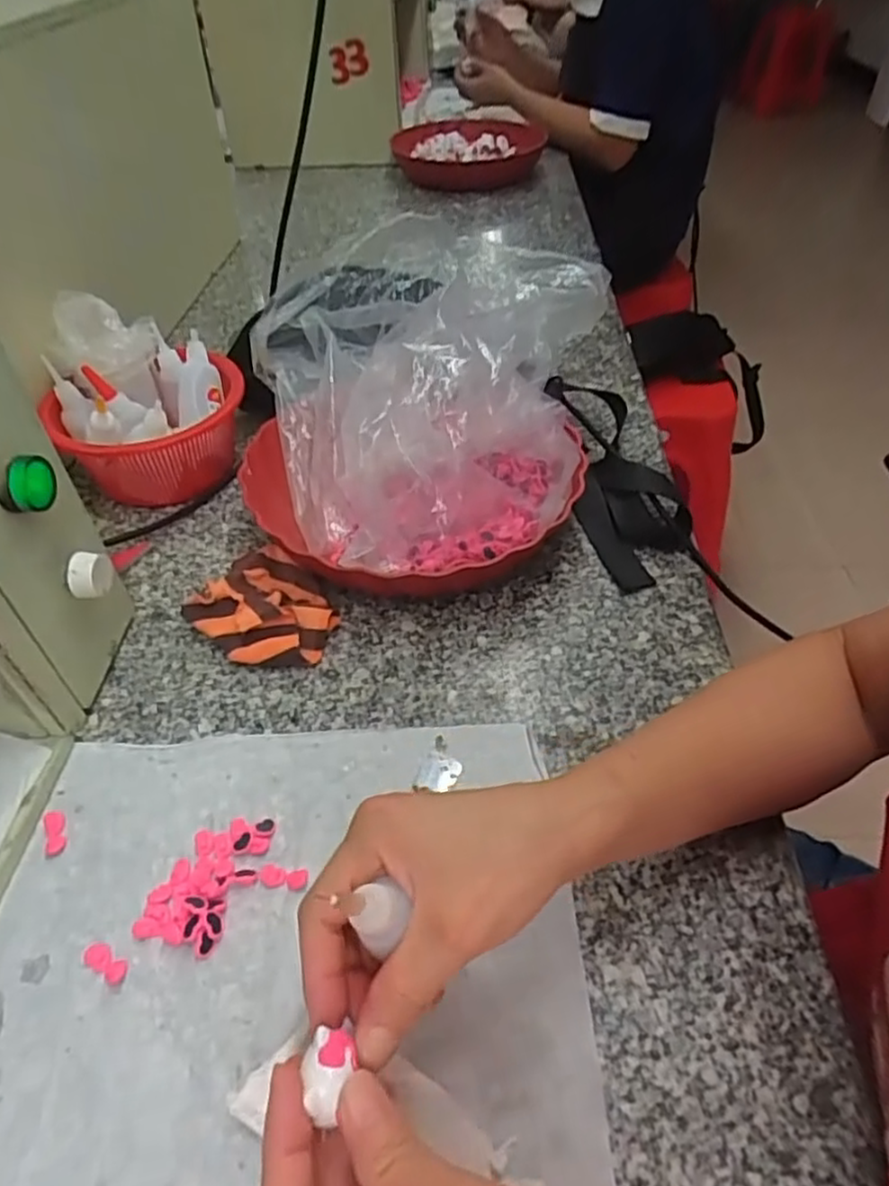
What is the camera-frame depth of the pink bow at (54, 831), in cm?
37.1
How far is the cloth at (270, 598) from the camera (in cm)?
46.6
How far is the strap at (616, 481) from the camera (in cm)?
55.5
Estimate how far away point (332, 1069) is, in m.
0.232
